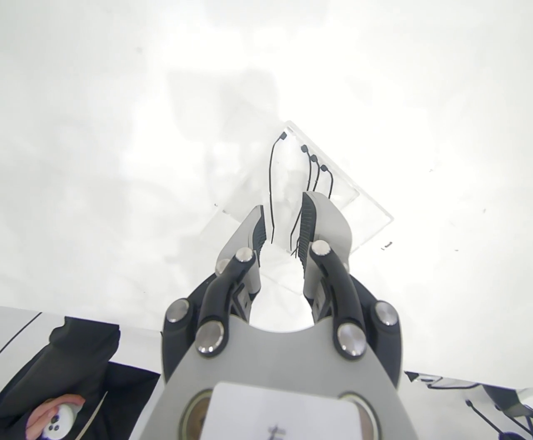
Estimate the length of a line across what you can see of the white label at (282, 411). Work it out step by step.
True size ≈ 3.4 cm
Endpoints: (207, 411), (357, 411)
Size in pixels = 357 - 207 = 150 px
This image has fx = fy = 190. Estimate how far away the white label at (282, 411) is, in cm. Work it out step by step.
Depth = focal length * true size / size in pixels = 190 * 3.4 / 150 = 4.3 cm
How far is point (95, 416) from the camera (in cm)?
55.5
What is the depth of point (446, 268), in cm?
20.4
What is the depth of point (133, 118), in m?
0.123
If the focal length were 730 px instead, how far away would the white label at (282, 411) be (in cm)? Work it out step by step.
Depth = focal length * true size / size in pixels = 730 * 3.4 / 150 = 16.5 cm
